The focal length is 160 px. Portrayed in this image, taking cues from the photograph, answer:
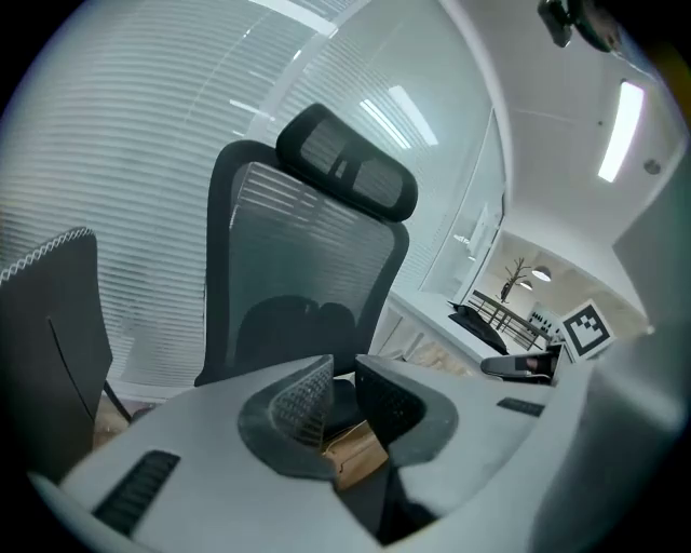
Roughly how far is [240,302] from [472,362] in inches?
27.26

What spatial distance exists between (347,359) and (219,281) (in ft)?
1.323

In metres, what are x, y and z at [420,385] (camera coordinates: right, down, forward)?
(0.034, 0.049, 0.062)

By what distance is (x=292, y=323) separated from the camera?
344 mm

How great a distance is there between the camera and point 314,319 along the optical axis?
37.6 cm

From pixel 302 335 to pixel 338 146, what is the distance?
436mm

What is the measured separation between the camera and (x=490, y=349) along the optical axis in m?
0.518

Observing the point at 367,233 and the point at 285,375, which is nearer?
the point at 285,375

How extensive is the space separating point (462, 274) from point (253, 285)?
2012 millimetres

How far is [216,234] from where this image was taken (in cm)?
23.6

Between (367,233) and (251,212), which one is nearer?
(251,212)

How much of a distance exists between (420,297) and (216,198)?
0.943 metres

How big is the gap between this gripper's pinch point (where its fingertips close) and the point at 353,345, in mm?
386

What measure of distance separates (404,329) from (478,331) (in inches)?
26.91

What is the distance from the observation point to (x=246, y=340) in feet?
0.956

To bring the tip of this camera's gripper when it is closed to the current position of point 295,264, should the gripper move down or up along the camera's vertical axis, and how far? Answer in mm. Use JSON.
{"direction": "up", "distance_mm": 79}

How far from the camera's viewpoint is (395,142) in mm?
473

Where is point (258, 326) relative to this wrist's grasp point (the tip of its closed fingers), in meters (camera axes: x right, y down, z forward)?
(-0.181, 0.049, 0.192)

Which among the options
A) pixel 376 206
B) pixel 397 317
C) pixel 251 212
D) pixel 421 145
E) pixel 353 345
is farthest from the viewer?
pixel 397 317

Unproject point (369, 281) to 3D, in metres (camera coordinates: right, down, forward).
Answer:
(0.071, 0.014, 0.453)

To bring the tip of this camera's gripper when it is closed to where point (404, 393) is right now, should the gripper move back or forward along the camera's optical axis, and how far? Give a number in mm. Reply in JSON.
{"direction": "back", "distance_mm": 49}

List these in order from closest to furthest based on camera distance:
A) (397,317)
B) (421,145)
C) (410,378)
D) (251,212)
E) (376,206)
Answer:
(410,378) → (251,212) → (376,206) → (421,145) → (397,317)

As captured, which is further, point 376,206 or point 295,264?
point 376,206

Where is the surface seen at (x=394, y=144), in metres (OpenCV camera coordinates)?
(0.179, -0.471, 0.475)

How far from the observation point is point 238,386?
0.199 ft

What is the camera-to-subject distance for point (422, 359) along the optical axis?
1.729 m

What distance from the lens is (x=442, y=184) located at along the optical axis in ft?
2.349
